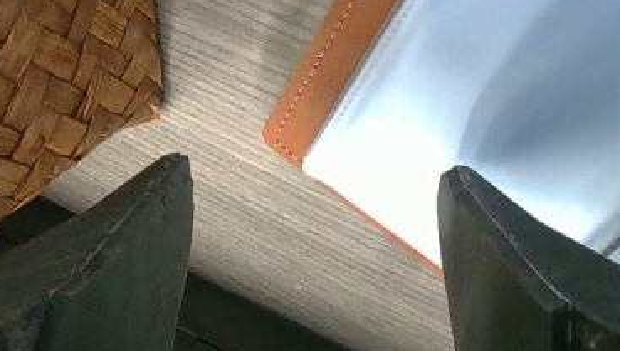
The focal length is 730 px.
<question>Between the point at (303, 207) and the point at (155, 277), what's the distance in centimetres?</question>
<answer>8.2</answer>
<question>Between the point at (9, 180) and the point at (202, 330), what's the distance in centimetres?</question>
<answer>7.9</answer>
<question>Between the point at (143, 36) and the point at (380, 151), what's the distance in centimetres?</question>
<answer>6.6</answer>
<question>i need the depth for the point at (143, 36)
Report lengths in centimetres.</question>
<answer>18.1</answer>
